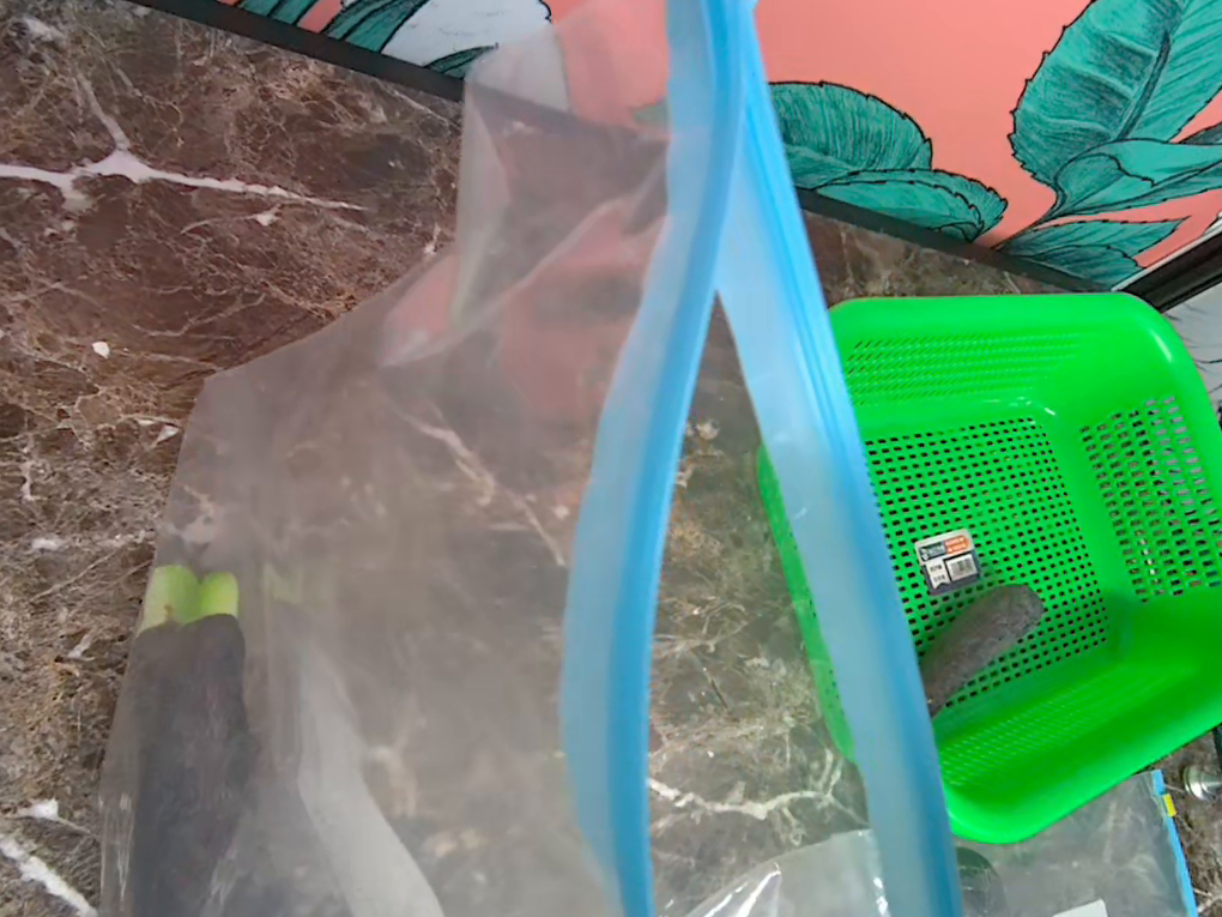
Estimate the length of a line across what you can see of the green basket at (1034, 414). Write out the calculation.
Actual span: about 27.9 cm
Opposite edges: (1017, 297), (1131, 773)
Span in pixels = sqrt((1131 - 1017)^2 + (773 - 297)^2) = 489 px
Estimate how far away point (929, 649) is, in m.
0.51
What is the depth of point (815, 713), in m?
0.47
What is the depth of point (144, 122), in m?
0.37
